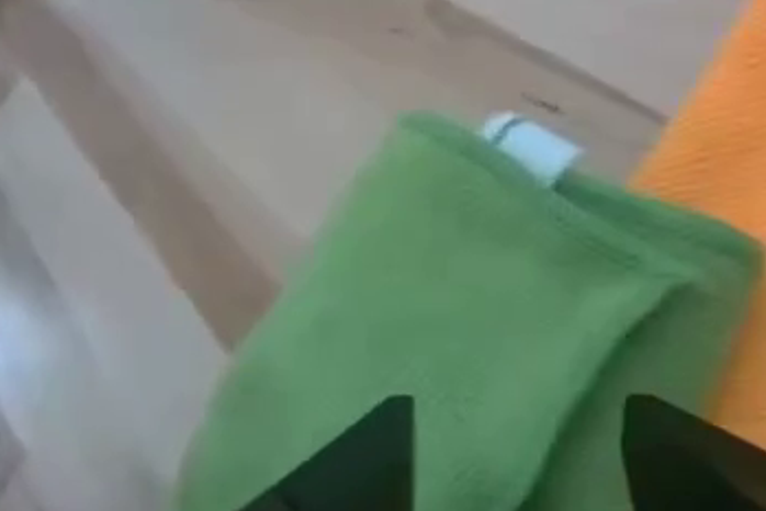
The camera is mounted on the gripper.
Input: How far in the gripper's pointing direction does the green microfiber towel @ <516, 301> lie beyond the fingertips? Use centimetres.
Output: 3.1
